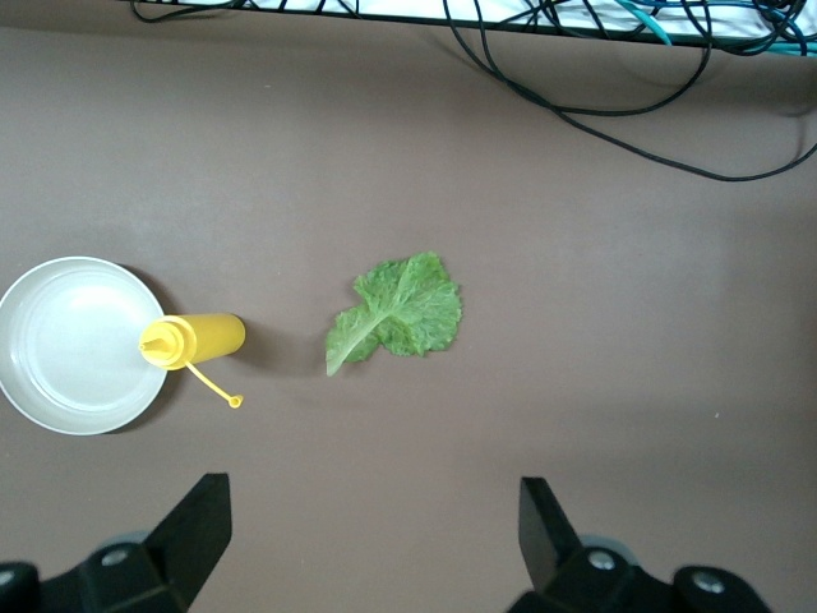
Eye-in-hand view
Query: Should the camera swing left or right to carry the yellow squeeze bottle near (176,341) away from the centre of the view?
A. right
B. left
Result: A.
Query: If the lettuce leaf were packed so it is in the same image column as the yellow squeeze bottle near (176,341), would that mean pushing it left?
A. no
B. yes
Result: B.
